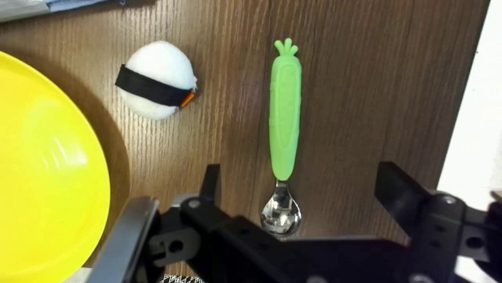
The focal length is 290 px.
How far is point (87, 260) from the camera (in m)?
0.201
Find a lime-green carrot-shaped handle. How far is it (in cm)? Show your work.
Location: (286, 66)
Edges: (281, 180), (288, 38)
Size in pixels = sqrt((288 - 281)^2 + (180 - 38)^2) = 142 px
True size: about 9.7 cm
Depth = focal length * true size / size in pixels = 290 * 9.7 / 142 = 19.8 cm
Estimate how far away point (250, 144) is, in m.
0.210
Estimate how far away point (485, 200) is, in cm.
22.9
